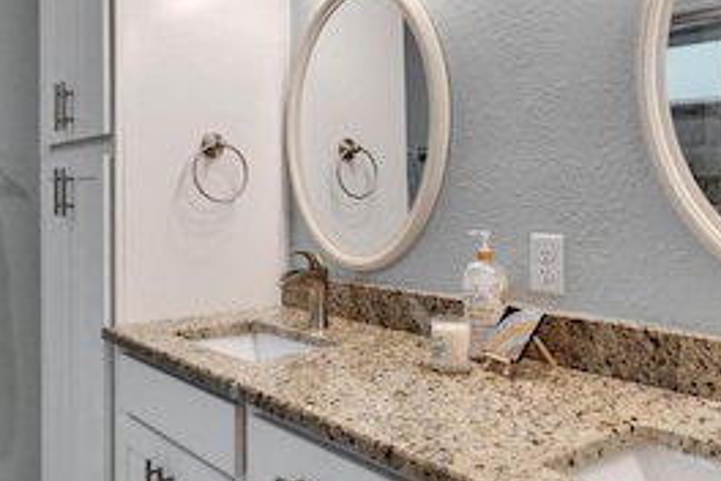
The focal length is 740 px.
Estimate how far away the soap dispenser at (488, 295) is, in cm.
149.2
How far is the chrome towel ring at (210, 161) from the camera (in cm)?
199.4
